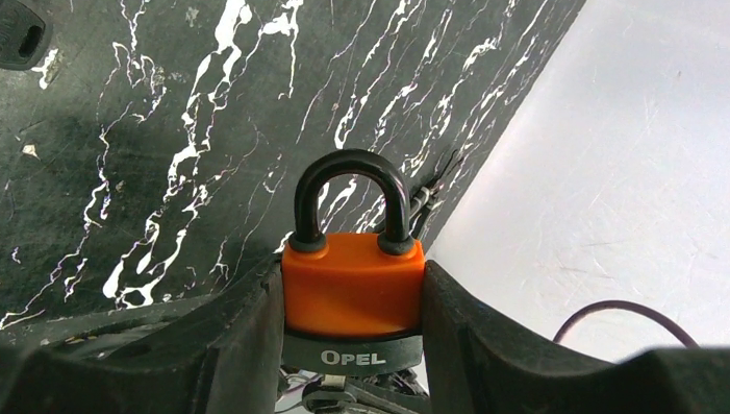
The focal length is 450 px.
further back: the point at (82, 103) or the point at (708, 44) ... The point at (708, 44).
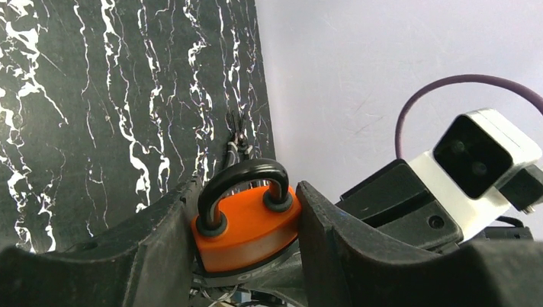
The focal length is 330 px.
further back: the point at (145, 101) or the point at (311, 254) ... The point at (145, 101).
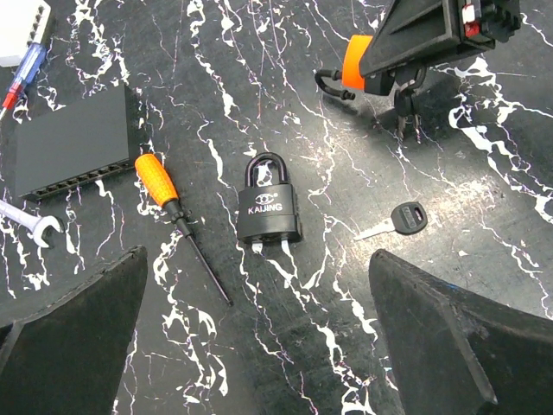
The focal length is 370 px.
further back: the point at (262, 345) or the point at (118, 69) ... The point at (118, 69).
